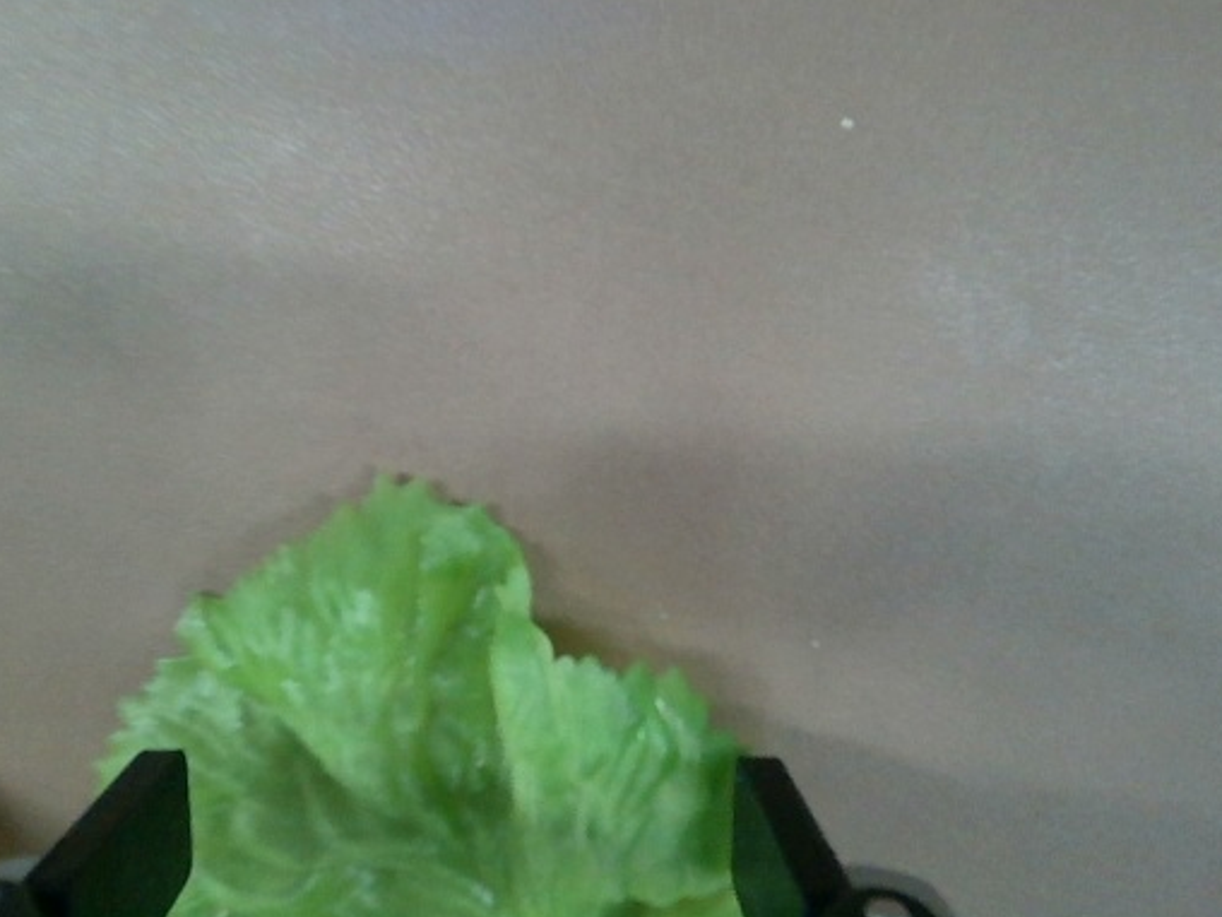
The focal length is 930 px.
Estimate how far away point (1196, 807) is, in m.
0.164
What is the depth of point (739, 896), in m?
0.142
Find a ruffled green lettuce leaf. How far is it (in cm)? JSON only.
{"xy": [441, 785], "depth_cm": 15.0}
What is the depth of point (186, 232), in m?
0.165
